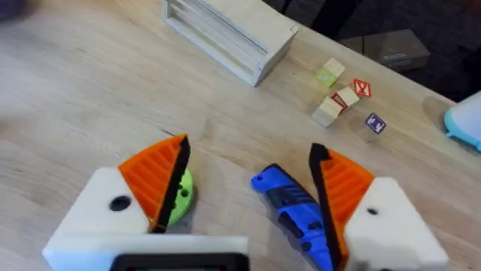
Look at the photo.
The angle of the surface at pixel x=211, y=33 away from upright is 29 degrees.
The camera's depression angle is 61 degrees.
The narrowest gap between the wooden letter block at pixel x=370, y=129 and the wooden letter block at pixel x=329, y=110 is 3.8 cm.
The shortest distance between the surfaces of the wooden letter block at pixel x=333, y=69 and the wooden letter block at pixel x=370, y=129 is 6.7 cm.
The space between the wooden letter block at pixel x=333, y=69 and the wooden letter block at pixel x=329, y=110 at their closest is 5.0 cm.
